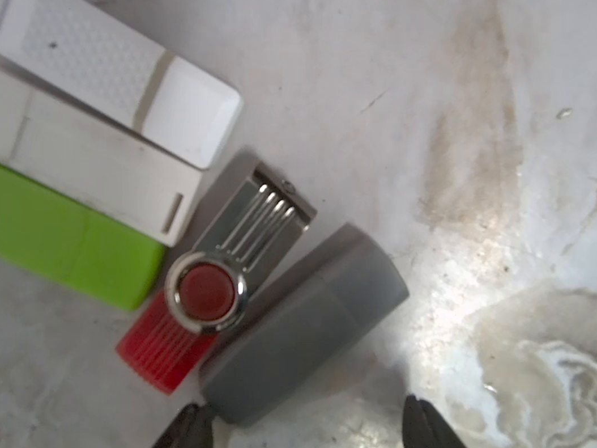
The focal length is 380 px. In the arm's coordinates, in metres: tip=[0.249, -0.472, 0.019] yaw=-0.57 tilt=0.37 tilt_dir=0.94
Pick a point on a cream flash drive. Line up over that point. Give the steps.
Cream flash drive: pixel (4, 118)
Going straight down, the gripper lands at: (310, 415)
Offset right in the picture: about -0.060 m
Offset up in the picture: about 0.067 m
Picture right, in the arm's axes = (cos(yaw), sin(yaw)) = (cos(-0.57), sin(-0.57)) = (0.842, -0.540)
Picture up, in the arm's axes = (-sin(yaw), cos(yaw)) = (0.540, 0.842)
Move = offset right * picture right + offset up * picture up = -0.060 * (0.842, -0.540) + 0.067 * (0.540, 0.842) = (-0.014, 0.089) m
Goal = tip + move = (0.249, -0.472) + (-0.014, 0.089) = (0.235, -0.383) m
Length of the move = sqrt((-0.014)^2 + 0.089^2) = 0.090 m
Already lined up (within 0.02 m)? 0.090 >= 0.02, so no
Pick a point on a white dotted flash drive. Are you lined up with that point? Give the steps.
White dotted flash drive: pixel (48, 31)
Going straight down, the gripper lands at: (310, 415)
Offset right in the picture: about -0.051 m
Offset up in the picture: about 0.083 m
Picture right, in the arm's axes = (cos(yaw), sin(yaw)) = (cos(-0.57), sin(-0.57)) = (0.842, -0.540)
Picture up, in the arm's axes = (-sin(yaw), cos(yaw)) = (0.540, 0.842)
Move = offset right * picture right + offset up * picture up = -0.051 * (0.842, -0.540) + 0.083 * (0.540, 0.842) = (0.002, 0.097) m
Goal = tip + move = (0.249, -0.472) + (0.002, 0.097) = (0.251, -0.375) m
Length of the move = sqrt(0.002^2 + 0.097^2) = 0.097 m
Lined up (within 0.02 m)? 0.097 >= 0.02, so no
